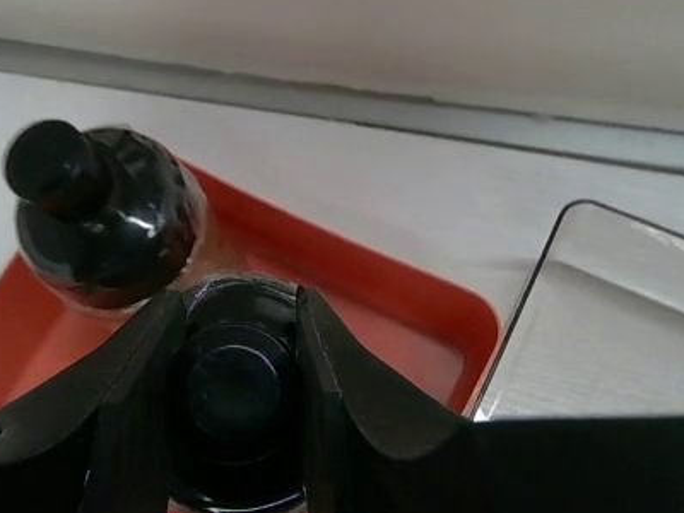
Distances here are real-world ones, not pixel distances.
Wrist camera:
straight-line distance point x=294, y=14 to point x=395, y=296 = 0.141 m.
farther from viewpoint point x=327, y=394 vs point x=98, y=106 = Point x=98, y=106.
range offset point x=351, y=142 behind point x=168, y=154 = 0.116 m.
nearer of point x=294, y=14 and point x=134, y=228 = Point x=134, y=228.
depth reading for point x=395, y=296 = 0.285 m.
distance point x=351, y=142 to point x=134, y=228 = 0.157 m.
